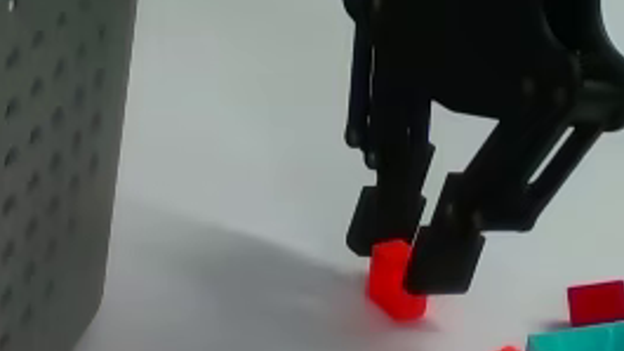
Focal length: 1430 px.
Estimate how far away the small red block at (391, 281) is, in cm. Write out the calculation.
True size ≈ 2.2 cm
Edges: (381, 242), (403, 324)
Size in the image = sqrt((403 - 381)^2 + (324 - 242)^2) = 85 px
Depth = focal length * true size / size in the image = 1430 * 2.2 / 85 = 37.0 cm
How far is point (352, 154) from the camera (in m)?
0.465
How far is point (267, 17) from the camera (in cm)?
56.5
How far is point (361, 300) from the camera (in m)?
0.386
